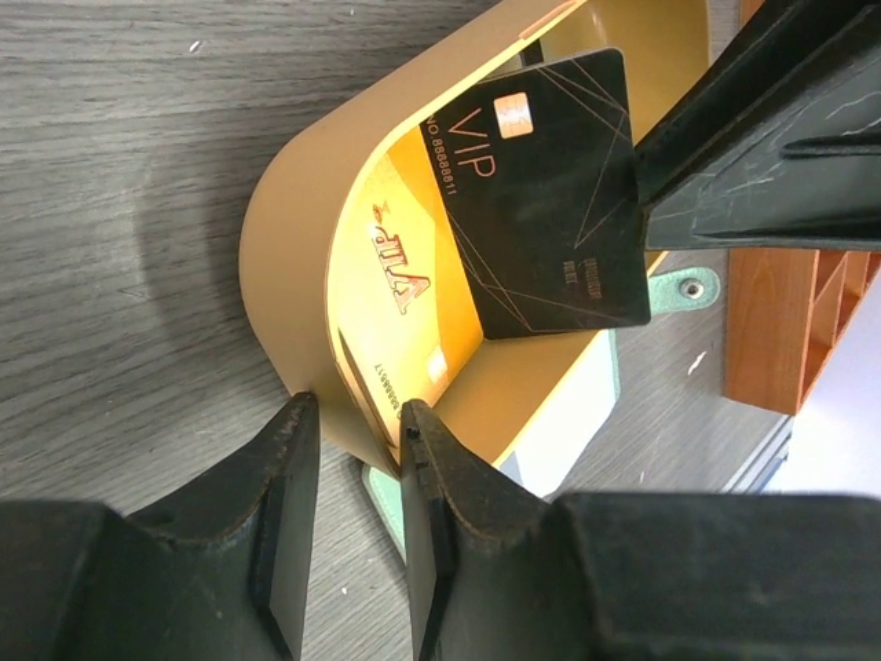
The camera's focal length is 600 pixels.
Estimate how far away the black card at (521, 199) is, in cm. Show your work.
Real span ≈ 5.3 cm
Edge pixels: (447, 209), (637, 185)
Span in the image = sqrt((637 - 447)^2 + (209 - 185)^2) = 192 px
Distance = focal length * real span / span in the image = 600 * 5.3 / 192 = 16.6 cm
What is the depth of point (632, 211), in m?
0.167
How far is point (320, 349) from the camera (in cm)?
12.7
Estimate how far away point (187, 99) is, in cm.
13.3
